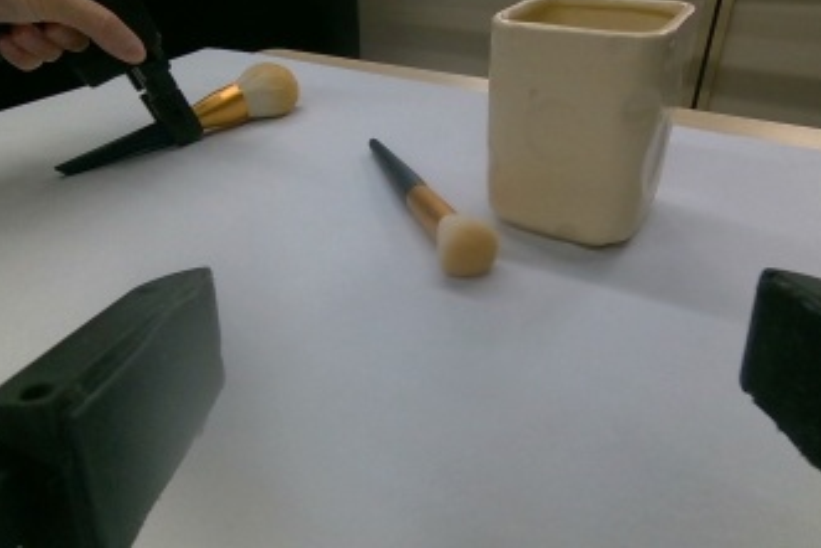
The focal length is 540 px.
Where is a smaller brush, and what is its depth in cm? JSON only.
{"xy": [420, 207], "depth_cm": 30.0}
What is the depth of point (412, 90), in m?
0.507
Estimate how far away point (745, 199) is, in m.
0.317
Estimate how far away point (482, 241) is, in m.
0.253
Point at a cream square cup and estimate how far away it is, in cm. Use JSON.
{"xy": [584, 112], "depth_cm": 24.0}
